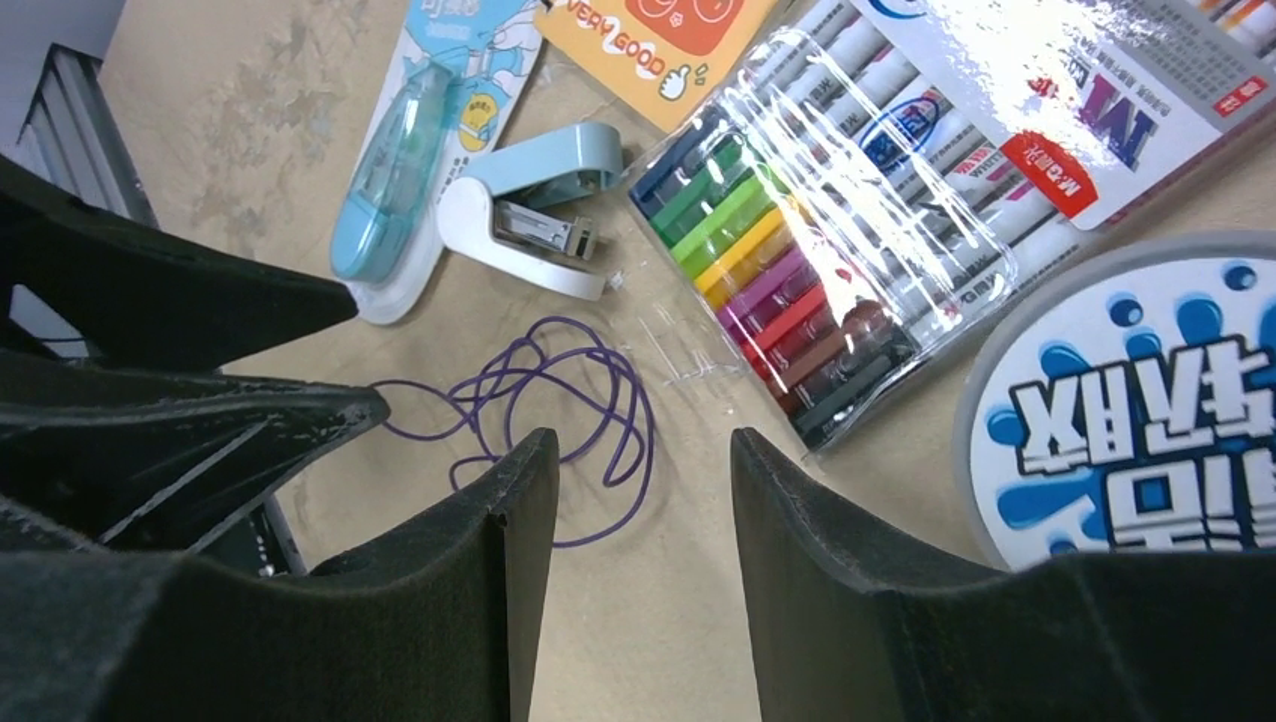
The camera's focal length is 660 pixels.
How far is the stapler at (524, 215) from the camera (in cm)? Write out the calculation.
Real span ≈ 4.5 cm
Opposite edges: (515, 276), (537, 138)
Span in the image = √((537 - 515)² + (276 - 138)²) = 140 px
Distance from the camera = focal length × real span / span in the image = 660 × 4.5 / 140 = 21.2 cm
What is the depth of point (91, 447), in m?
0.163
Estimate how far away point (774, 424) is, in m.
0.194
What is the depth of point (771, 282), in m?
0.179
